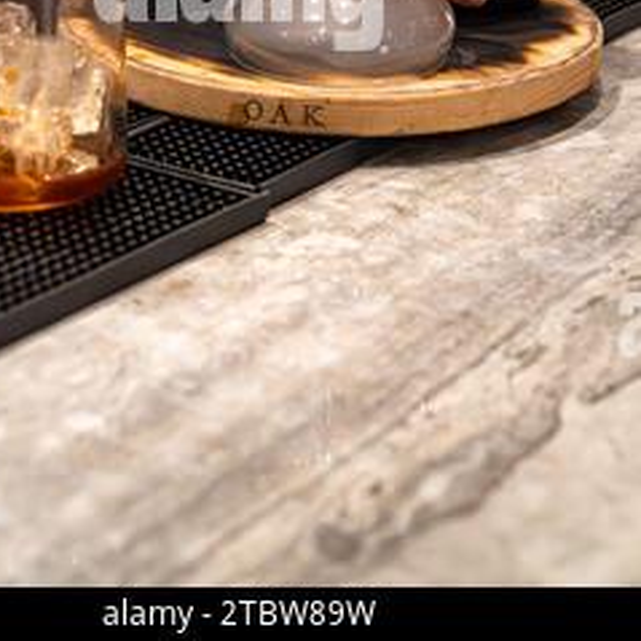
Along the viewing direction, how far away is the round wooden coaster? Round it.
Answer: I'd estimate 1.3 m.
